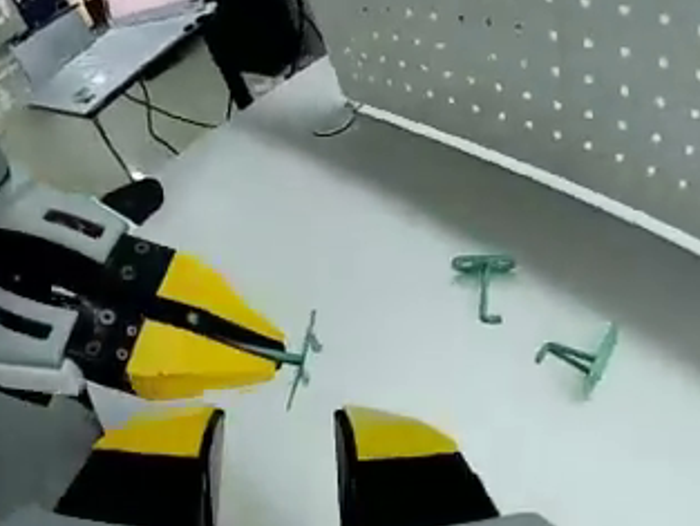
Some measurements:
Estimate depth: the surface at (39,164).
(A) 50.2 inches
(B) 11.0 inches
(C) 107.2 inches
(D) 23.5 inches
(C) 107.2 inches
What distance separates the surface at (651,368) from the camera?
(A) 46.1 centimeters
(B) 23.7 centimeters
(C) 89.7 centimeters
(B) 23.7 centimeters
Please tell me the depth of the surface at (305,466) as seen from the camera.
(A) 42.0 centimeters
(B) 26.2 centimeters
(B) 26.2 centimeters
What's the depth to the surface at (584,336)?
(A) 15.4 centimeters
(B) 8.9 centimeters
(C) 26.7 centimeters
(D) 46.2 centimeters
(C) 26.7 centimeters
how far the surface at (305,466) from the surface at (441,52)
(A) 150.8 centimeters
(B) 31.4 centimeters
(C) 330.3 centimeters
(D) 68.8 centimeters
(B) 31.4 centimeters
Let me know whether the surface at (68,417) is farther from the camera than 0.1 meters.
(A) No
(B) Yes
(B) Yes
